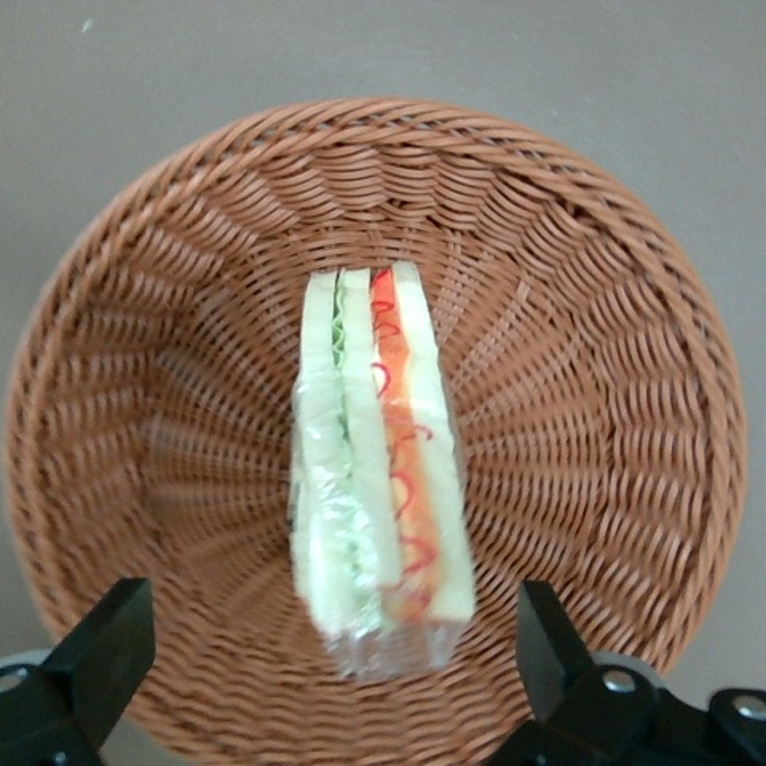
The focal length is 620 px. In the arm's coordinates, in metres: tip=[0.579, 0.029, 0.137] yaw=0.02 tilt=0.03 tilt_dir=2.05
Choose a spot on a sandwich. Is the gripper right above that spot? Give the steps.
Sandwich: at (374, 481)
Where the gripper would land: (343, 566)
Error right in the image ≈ 0.008 m
Error up in the image ≈ 0.020 m
Image right, in the arm's axes = (cos(yaw), sin(yaw)) = (cos(0.02), sin(0.02)) = (1.000, 0.020)
Image up, in the arm's axes = (-sin(yaw), cos(yaw)) = (-0.020, 1.000)
Move = error right · image right + error up · image up = 0.008 · (1.000, 0.020) + 0.020 · (-0.020, 1.000) = (0.008, 0.020) m
Target = tip + move = (0.579, 0.029) + (0.008, 0.020) = (0.587, 0.049) m
Length of the move = √(0.008² + 0.020²) = 0.022 m
Lined up (within 0.02 m)? 0.022 ≥ 0.02, so no
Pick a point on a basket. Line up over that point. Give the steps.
Basket: at (635, 321)
Where the gripper would land: (343, 566)
Error right in the image ≈ 0.115 m
Error up in the image ≈ 0.066 m
Image right, in the arm's axes = (cos(yaw), sin(yaw)) = (cos(0.02), sin(0.02)) = (1.000, 0.020)
Image up, in the arm's axes = (-sin(yaw), cos(yaw)) = (-0.020, 1.000)
Move = error right · image right + error up · image up = 0.115 · (1.000, 0.020) + 0.066 · (-0.020, 1.000) = (0.114, 0.068) m
Target = tip + move = (0.579, 0.029) + (0.114, 0.068) = (0.693, 0.097) m
Length of the move = √(0.114² + 0.068²) = 0.133 m
Lined up already (within 0.02 m)? 0.133 ≥ 0.02, so no
